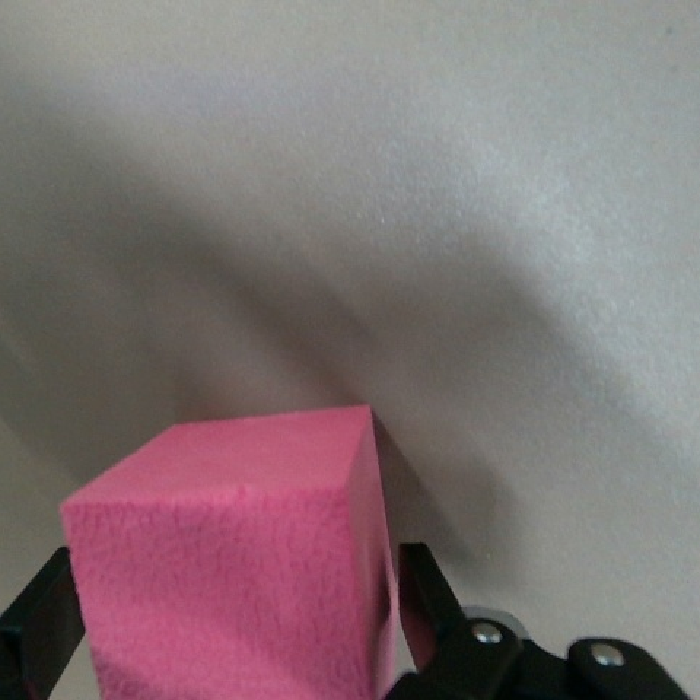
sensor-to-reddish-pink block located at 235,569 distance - 10.4 cm
